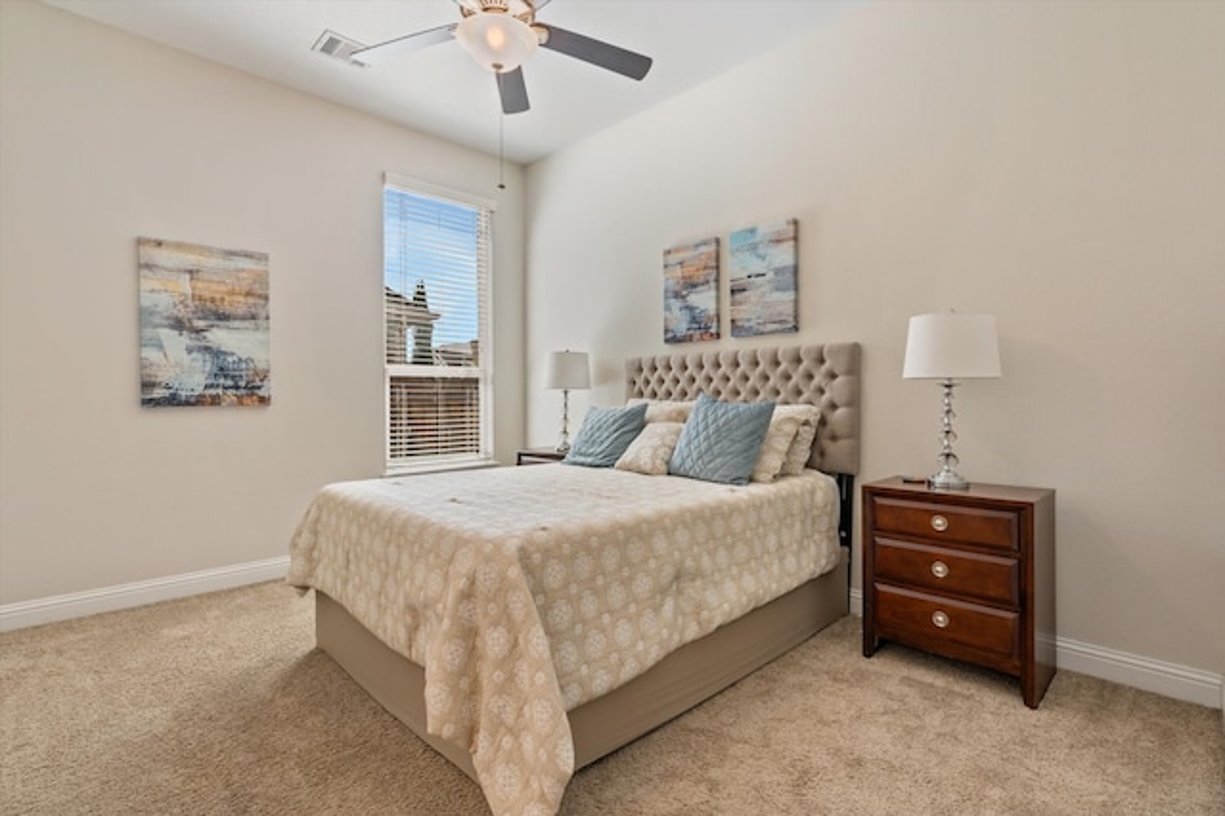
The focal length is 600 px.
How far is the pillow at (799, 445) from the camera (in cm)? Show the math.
Endpoints: (798, 404), (796, 475)
Actual size ≈ 36.1 cm
Apparent size = √((798 − 796)² + (475 − 404)²) = 71 px
Distance from the camera = focal length × actual size ÷ apparent size = 600 × 36.1 ÷ 71 = 305.1 cm
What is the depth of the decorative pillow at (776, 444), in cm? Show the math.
Endpoints: (784, 406), (754, 481)
Actual size ≈ 39.7 cm
Apparent size = √((784 − 754)² + (481 − 406)²) = 81 px
Distance from the camera = focal length × actual size ÷ apparent size = 600 × 39.7 ÷ 81 = 294.1 cm
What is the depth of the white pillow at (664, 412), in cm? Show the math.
Endpoints: (628, 406), (691, 409)
Actual size ≈ 37.1 cm
Apparent size = √((691 − 628)² + (409 − 406)²) = 63 px
Distance from the camera = focal length × actual size ÷ apparent size = 600 × 37.1 ÷ 63 = 353.3 cm
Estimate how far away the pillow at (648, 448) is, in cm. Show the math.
Endpoints: (614, 466), (683, 424)
Actual size ≈ 43.0 cm
Apparent size = √((683 − 614)² + (466 − 424)²) = 81 px
Distance from the camera = focal length × actual size ÷ apparent size = 600 × 43.0 ÷ 81 = 318.5 cm
